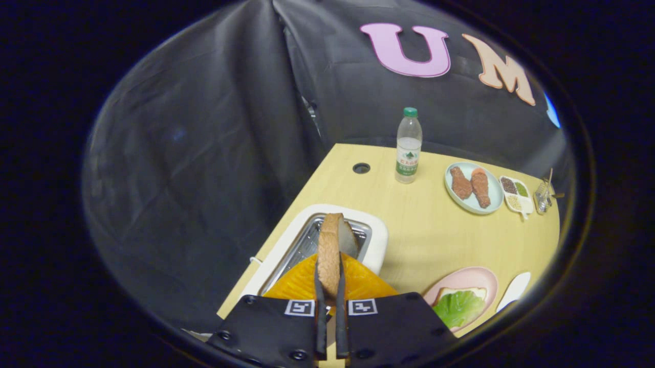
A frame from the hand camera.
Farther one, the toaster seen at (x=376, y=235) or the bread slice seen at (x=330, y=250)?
The toaster sits farther back.
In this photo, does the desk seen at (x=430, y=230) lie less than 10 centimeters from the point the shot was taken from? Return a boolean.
False
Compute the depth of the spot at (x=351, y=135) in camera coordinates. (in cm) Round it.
About 64 centimeters.
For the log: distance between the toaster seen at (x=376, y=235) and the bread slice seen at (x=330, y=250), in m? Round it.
Somewhere around 0.07 meters.
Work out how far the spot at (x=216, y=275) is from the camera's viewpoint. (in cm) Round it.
It's roughly 46 centimeters from the lens.
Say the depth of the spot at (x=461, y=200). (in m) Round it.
Estimated at 0.32 meters.
